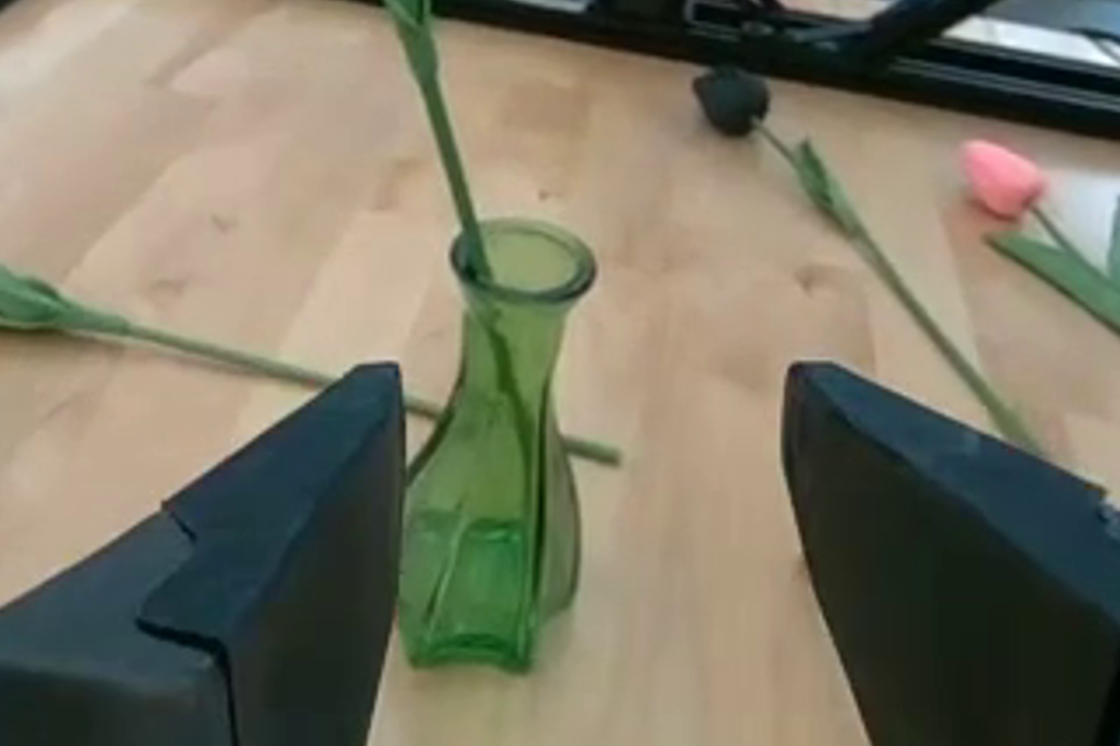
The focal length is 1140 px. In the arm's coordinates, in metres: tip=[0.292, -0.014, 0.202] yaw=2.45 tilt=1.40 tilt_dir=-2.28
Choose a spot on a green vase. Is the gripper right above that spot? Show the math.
Green vase: pixel (495, 527)
Spot straight below the gripper: below the image
Gap right in the image ≈ 0.009 m
Gap up in the image ≈ 0.149 m
Image right, in the arm's axes = (cos(yaw), sin(yaw)) = (cos(2.45), sin(2.45)) = (-0.770, 0.638)
Image up, in the arm's axes = (-sin(yaw), cos(yaw)) = (-0.638, -0.770)
Move = gap right × image right + gap up × image up = 0.009 × (-0.770, 0.638) + 0.149 × (-0.638, -0.770) = (-0.102, -0.109) m
New position = tip + move = (0.292, -0.014) + (-0.102, -0.109) = (0.190, -0.123) m
Length of the move = √((-0.102)² + (-0.109)²) = 0.149 m
Lined up (within 0.02 m)? 0.149 ≥ 0.02, so no
